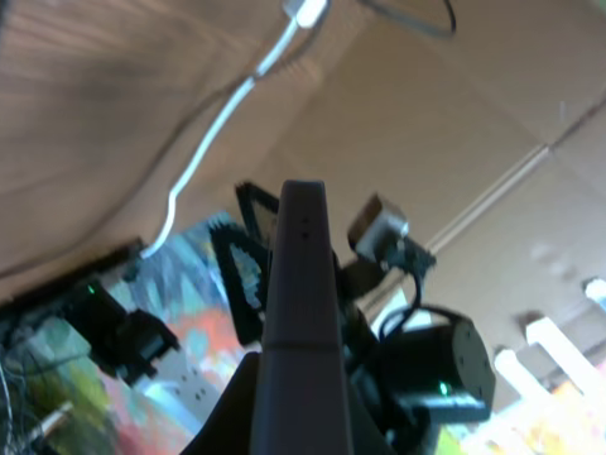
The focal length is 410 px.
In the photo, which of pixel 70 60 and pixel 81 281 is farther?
pixel 81 281

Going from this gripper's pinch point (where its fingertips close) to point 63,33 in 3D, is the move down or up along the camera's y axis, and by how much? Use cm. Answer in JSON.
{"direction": "up", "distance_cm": 15.6}

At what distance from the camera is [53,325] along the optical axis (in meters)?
0.509

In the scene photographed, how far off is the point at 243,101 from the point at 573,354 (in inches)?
34.91

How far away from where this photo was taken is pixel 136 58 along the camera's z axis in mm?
325

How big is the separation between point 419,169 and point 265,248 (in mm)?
721

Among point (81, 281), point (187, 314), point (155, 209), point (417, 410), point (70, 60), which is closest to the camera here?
point (70, 60)

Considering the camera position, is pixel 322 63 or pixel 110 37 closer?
pixel 110 37

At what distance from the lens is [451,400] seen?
0.300 metres

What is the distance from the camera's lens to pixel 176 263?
116.1 centimetres

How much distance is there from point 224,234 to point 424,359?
172mm

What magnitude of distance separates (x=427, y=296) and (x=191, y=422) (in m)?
0.652

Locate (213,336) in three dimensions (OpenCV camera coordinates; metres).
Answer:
(-0.263, 0.322, 1.194)

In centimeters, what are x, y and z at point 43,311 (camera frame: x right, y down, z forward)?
(-31.3, 10.1, 47.3)

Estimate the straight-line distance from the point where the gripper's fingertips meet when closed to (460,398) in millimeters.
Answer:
248

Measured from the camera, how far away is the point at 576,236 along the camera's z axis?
86.7 cm

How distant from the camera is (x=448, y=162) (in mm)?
892

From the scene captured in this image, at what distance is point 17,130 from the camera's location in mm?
273

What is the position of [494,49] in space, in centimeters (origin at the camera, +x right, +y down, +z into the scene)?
(37.1, -34.5, 81.8)

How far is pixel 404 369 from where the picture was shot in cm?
31.1

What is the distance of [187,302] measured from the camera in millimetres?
1186

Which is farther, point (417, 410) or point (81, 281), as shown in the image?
point (81, 281)

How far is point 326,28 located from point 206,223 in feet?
2.024

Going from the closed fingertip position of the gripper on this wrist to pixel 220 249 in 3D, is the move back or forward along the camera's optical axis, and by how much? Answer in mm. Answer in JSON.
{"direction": "forward", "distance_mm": 162}

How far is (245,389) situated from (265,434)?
0.013m

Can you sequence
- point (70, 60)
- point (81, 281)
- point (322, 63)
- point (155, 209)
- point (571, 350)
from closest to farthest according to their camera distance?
point (70, 60) → point (81, 281) → point (155, 209) → point (322, 63) → point (571, 350)

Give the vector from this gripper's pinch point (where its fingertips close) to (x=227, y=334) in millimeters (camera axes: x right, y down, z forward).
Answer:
(-213, 277, 1089)
